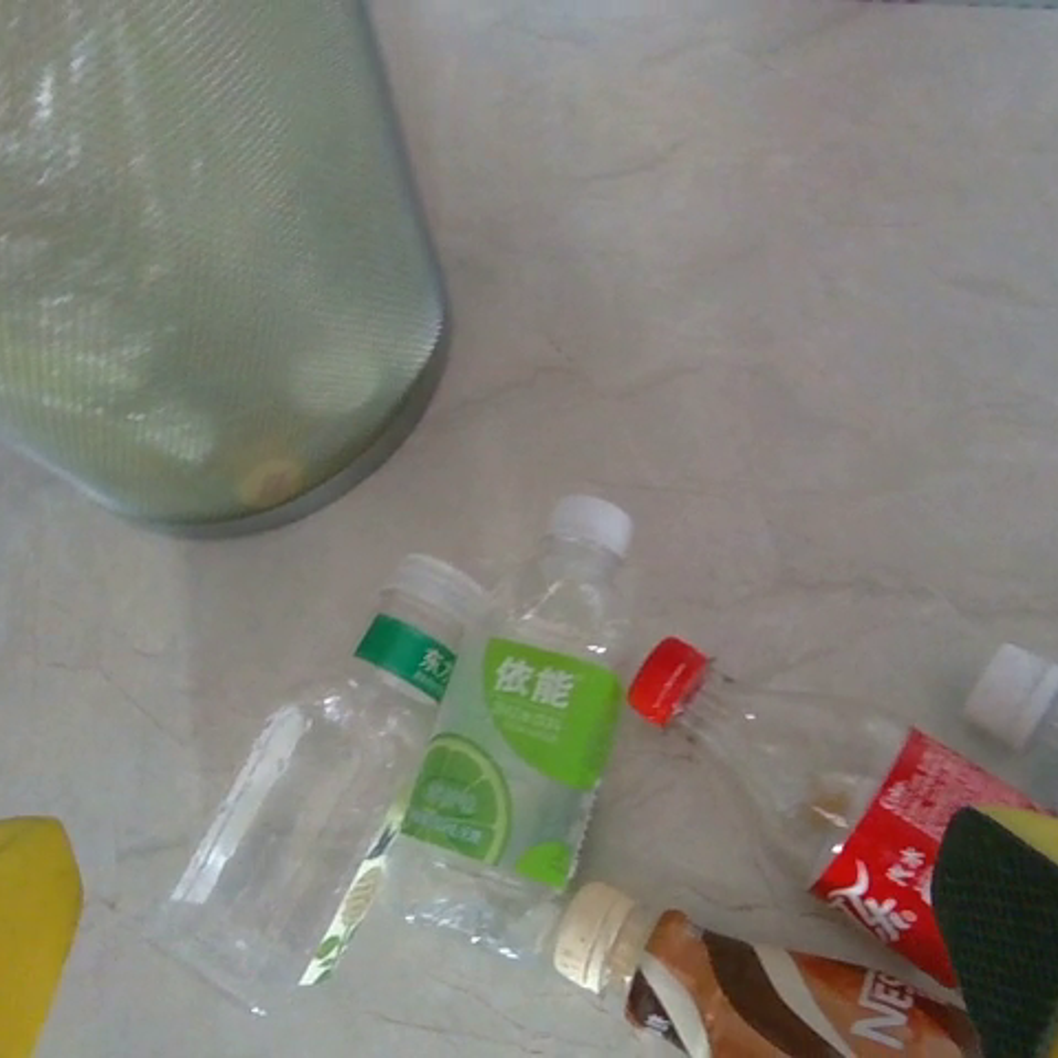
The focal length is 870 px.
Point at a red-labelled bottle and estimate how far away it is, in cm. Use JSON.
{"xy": [851, 792], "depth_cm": 25.4}
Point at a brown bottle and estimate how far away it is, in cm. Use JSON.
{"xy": [726, 997], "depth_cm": 25.4}
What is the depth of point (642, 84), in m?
0.477
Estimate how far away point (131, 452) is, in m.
0.328
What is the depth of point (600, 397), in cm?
39.7
